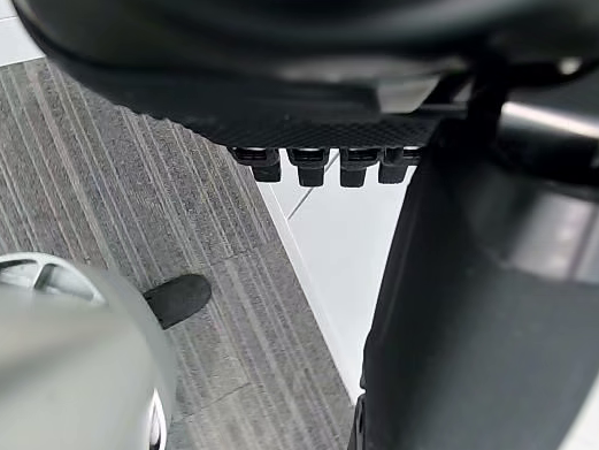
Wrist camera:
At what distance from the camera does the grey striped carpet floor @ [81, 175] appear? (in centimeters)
Close to 60.7 cm.

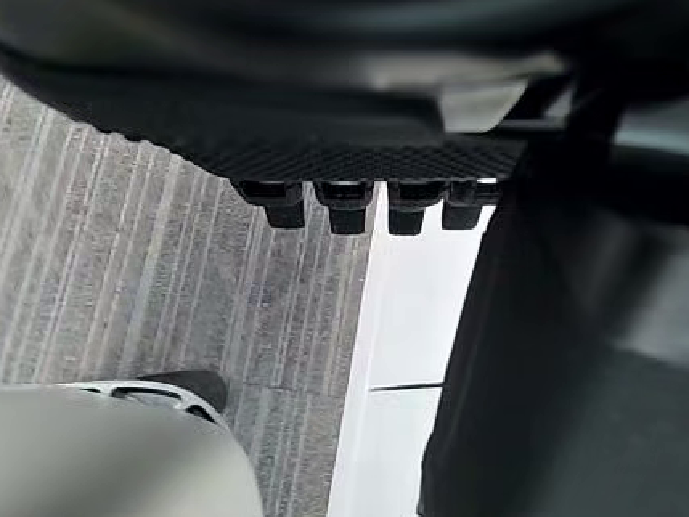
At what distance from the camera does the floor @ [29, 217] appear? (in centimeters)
Close to 60.3 cm.

